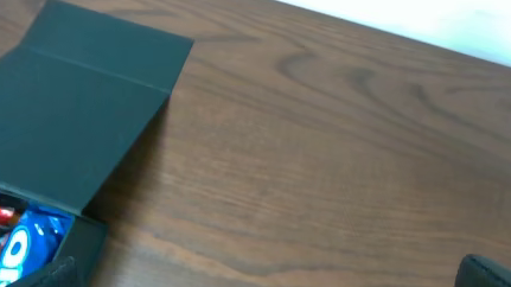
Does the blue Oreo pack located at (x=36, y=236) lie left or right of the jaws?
left
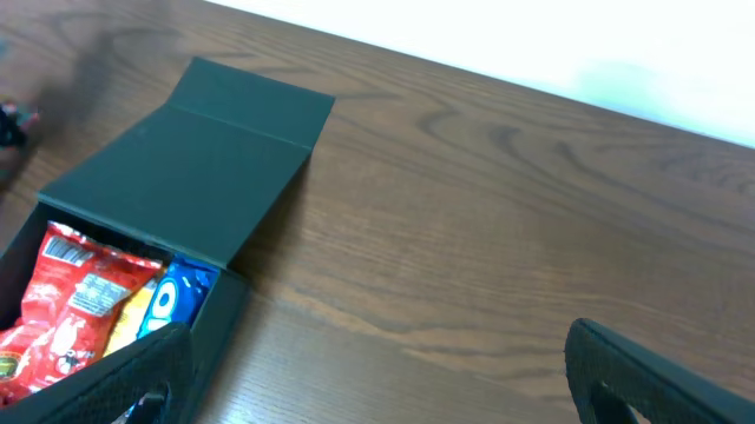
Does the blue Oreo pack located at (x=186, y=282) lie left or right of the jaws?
left
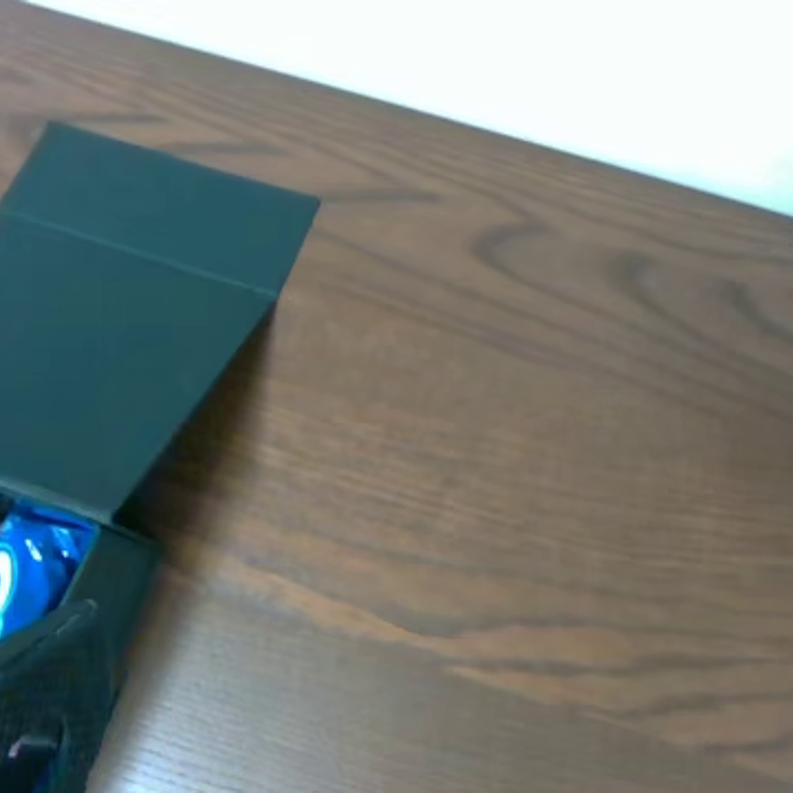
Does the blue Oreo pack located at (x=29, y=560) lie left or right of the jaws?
left
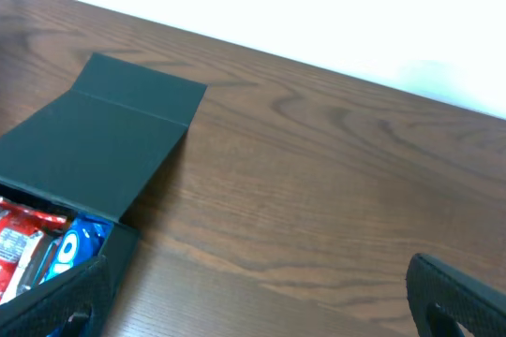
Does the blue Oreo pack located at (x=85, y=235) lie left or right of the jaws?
left
